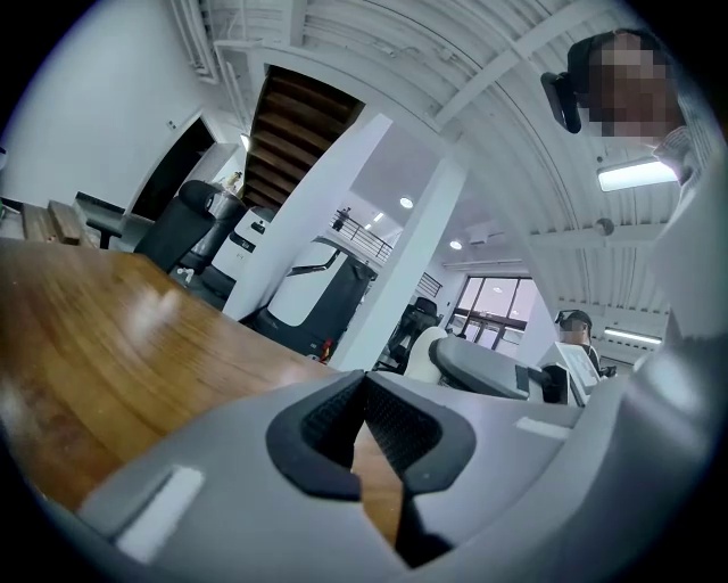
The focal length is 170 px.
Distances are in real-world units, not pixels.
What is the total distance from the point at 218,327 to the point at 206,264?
186.3cm

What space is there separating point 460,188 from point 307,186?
1.246 m

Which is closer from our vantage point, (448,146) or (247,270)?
(247,270)

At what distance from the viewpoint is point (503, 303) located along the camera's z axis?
5.513m

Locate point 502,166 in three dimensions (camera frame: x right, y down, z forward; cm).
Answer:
(141.9, -126.3, 125.1)

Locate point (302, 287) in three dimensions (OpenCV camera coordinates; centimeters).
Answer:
(-51.3, -1.6, 136.8)

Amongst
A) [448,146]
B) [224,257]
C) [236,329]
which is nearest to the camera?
[236,329]

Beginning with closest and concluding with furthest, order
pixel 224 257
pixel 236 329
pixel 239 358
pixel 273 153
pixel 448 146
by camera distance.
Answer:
pixel 239 358, pixel 236 329, pixel 448 146, pixel 224 257, pixel 273 153

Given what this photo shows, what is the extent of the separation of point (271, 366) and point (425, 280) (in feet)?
25.078

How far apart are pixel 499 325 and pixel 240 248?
7.512 m

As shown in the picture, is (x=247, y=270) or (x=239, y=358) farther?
(x=247, y=270)

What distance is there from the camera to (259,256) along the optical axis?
1.069 meters

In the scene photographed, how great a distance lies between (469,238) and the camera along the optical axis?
5.690m

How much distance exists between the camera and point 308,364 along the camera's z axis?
54.6cm

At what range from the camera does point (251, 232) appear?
62.39 inches

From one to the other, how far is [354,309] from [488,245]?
20.753ft

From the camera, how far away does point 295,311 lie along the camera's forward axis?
4.395 ft

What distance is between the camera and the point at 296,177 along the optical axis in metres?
2.093

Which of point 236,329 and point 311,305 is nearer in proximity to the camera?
point 236,329

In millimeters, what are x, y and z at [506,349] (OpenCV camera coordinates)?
(4837, 2025, 4668)

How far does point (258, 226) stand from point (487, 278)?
8.292m

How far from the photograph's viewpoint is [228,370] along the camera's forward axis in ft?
0.954

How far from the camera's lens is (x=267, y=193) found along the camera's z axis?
7.854 ft
